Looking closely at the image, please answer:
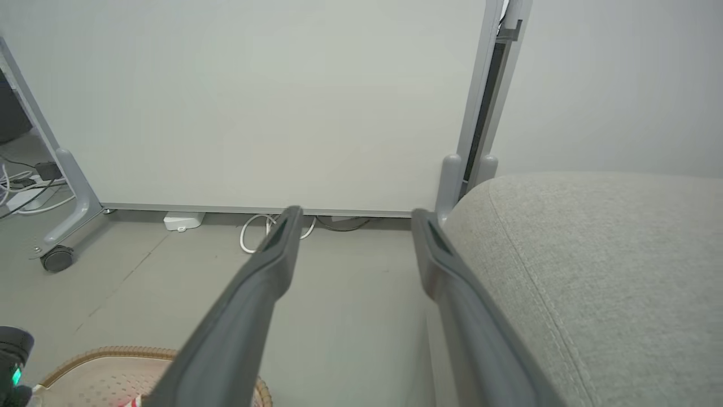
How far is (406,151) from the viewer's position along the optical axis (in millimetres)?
616

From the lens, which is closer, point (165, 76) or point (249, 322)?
point (249, 322)

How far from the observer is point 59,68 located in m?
0.545

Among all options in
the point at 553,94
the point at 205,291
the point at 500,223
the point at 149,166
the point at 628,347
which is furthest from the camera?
the point at 149,166

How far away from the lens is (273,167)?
655 millimetres

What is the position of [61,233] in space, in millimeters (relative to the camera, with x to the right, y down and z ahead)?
(-732, 75, 646)

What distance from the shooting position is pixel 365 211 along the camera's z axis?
2.338 feet

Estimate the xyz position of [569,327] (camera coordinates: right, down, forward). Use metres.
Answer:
(0.135, 0.080, 0.172)

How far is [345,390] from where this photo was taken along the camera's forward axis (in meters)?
0.445

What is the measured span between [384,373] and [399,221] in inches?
16.51

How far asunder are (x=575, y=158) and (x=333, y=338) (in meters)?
0.642

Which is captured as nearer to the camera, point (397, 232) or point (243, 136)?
point (243, 136)

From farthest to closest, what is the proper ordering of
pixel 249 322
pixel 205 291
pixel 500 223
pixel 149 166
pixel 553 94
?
pixel 149 166 → pixel 205 291 → pixel 553 94 → pixel 500 223 → pixel 249 322

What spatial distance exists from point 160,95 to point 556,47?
2.564ft

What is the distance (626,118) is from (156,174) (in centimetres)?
107.0

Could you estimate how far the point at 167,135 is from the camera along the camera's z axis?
24.47 inches

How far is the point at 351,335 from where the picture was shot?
523 mm

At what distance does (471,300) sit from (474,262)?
0.223 meters

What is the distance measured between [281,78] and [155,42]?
9.76 inches

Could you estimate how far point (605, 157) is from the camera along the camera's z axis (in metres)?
0.591

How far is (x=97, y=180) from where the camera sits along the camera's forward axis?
27.68 inches

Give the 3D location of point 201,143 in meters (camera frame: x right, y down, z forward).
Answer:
(-0.361, -0.137, 0.628)

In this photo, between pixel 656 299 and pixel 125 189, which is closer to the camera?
pixel 656 299
